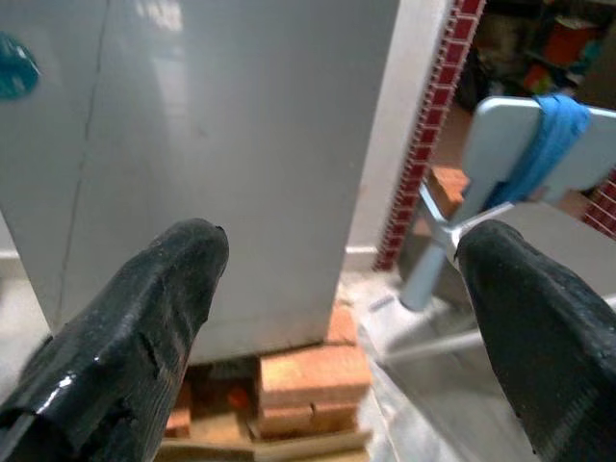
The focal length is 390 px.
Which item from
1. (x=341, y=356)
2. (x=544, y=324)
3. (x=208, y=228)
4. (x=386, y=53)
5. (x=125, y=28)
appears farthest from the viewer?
(x=341, y=356)

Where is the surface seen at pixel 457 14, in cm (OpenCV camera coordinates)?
(32.3, -46.2, 83.0)

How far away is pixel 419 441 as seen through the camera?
2.772 ft

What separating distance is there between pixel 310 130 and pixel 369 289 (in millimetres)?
799

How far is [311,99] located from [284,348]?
49.4 cm

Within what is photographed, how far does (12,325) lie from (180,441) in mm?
564

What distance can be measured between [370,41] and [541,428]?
44.4 cm

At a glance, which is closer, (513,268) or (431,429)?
(513,268)

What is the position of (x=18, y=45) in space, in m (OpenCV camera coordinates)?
(-0.261, -0.164, 0.344)

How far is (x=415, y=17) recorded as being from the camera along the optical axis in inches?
32.74

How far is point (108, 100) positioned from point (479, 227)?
0.408 meters

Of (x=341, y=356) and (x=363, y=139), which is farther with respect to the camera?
(x=341, y=356)

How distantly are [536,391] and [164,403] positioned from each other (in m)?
0.069

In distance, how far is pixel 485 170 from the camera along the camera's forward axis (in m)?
0.874

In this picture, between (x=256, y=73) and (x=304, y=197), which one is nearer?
(x=256, y=73)

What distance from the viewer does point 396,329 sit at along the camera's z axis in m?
1.079

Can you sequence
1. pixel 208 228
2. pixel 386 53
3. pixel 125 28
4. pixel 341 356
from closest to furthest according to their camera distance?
pixel 208 228 → pixel 125 28 → pixel 386 53 → pixel 341 356

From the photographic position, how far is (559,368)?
6.4cm

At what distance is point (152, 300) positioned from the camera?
0.065 metres

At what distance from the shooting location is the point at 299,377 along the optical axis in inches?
28.92

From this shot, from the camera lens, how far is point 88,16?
34.5 cm

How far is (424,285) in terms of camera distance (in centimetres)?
109.5

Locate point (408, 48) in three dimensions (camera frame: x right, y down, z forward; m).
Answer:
(0.224, -0.404, 0.865)
